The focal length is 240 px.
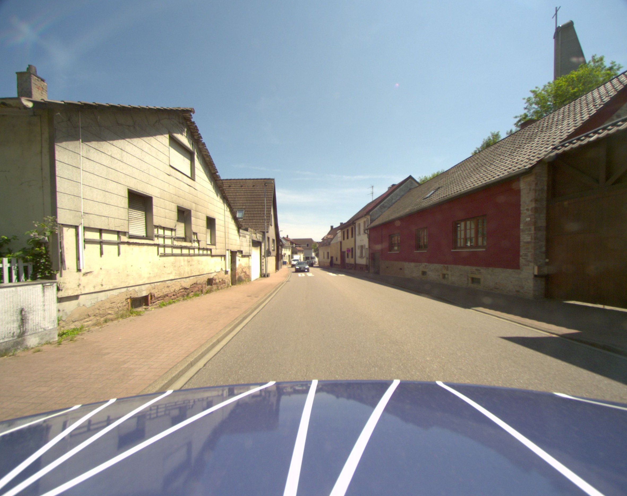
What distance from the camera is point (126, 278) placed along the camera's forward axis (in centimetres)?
608

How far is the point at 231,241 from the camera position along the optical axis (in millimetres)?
13221

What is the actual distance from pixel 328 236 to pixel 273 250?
93.8 ft

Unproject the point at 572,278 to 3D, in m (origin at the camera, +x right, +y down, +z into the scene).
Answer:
(7.93, 0.94, 7.29)

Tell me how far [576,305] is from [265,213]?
20488 millimetres

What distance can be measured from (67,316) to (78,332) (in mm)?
448

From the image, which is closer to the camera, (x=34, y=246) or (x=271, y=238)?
(x=34, y=246)

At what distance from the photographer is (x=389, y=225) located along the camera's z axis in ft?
66.6

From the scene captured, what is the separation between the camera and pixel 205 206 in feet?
34.1

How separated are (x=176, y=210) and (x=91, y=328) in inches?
170

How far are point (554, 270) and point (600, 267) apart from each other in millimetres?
1227

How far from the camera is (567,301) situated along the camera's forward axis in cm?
735

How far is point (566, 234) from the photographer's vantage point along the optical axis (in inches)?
296

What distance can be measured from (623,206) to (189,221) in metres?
12.9

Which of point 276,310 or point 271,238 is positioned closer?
point 276,310

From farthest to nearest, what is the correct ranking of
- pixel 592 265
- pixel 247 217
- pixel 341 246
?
pixel 341 246 > pixel 247 217 > pixel 592 265

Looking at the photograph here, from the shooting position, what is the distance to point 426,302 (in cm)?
914

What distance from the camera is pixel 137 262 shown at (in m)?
6.48

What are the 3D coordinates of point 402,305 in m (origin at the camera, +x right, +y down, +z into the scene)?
(3.17, 2.06, 8.47)

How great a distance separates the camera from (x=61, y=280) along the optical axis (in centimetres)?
451

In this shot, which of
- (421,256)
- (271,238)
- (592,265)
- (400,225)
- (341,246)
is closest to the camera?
(592,265)

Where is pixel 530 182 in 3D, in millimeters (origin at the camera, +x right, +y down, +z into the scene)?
(7436, -2213, 8333)

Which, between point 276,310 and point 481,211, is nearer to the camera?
point 276,310
